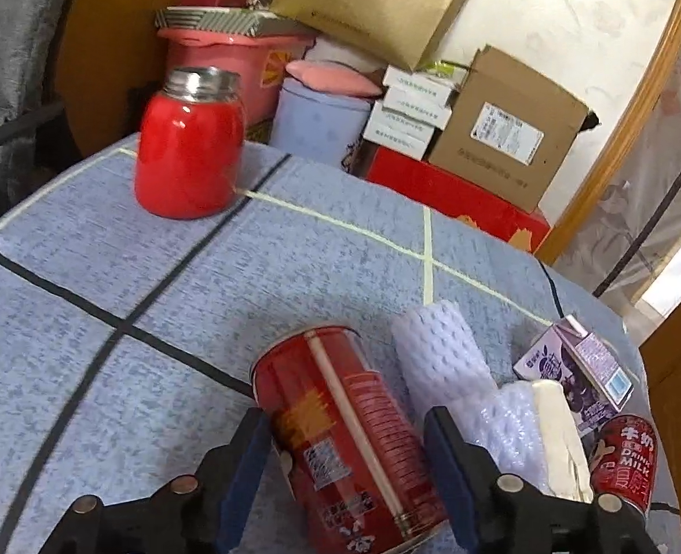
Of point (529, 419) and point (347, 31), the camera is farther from point (347, 31).
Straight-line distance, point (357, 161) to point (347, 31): 28 cm.
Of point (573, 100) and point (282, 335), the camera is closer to point (282, 335).
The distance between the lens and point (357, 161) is 72 cm.
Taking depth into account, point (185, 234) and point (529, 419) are 23 cm apart.
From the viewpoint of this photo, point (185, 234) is 22 cm away.
